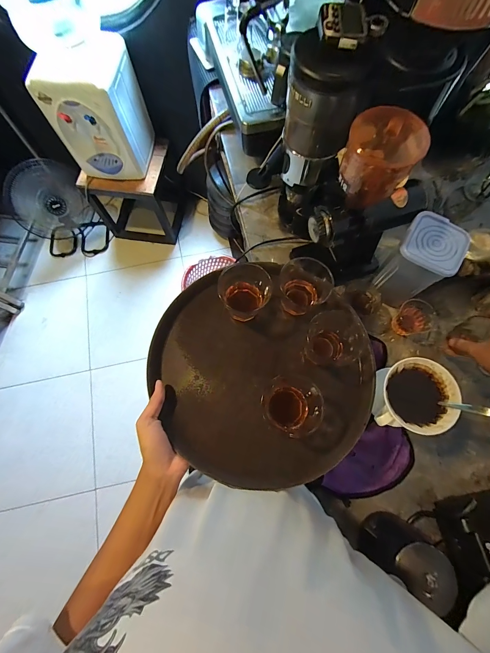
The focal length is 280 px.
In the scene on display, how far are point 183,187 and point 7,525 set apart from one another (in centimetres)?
207.6

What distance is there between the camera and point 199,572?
0.223 metres

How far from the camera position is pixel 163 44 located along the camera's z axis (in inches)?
44.37

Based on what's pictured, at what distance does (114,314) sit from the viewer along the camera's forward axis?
5.341 feet

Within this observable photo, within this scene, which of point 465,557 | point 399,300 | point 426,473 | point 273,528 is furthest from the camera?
point 399,300

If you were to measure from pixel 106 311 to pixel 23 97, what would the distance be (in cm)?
115.0

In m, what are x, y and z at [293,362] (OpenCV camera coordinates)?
(0.081, 0.060, 0.465)

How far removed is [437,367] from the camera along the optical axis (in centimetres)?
44.1

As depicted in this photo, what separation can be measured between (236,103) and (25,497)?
1.942 metres

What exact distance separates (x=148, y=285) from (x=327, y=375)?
4.827 feet

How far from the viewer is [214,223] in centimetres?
172.6

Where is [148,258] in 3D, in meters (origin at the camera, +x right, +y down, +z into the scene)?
(-0.631, -0.448, 1.828)

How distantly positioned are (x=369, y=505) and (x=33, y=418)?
1.682 metres

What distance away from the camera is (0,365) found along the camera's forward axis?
4.964 ft

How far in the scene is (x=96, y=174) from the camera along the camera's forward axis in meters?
1.358

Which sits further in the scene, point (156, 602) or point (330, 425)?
point (330, 425)

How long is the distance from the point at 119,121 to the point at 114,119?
0.066 feet

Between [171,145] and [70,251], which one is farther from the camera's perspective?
[70,251]

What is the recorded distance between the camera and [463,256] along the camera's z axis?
0.489 meters

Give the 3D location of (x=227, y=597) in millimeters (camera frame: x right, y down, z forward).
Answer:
(-12, 196, 202)

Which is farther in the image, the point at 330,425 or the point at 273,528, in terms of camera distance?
the point at 330,425

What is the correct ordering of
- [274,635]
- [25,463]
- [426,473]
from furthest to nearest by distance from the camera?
1. [25,463]
2. [426,473]
3. [274,635]

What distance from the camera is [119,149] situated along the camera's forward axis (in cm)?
125.6
